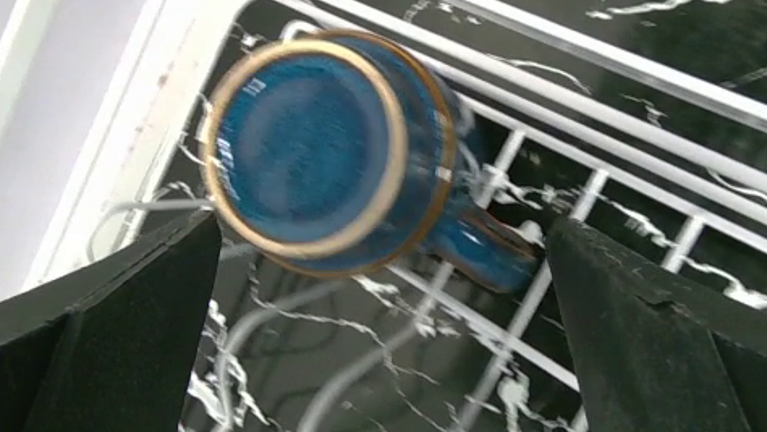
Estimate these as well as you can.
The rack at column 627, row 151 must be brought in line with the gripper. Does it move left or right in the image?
Left
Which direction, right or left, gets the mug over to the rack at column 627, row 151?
Right
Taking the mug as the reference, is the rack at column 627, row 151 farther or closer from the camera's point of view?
Farther
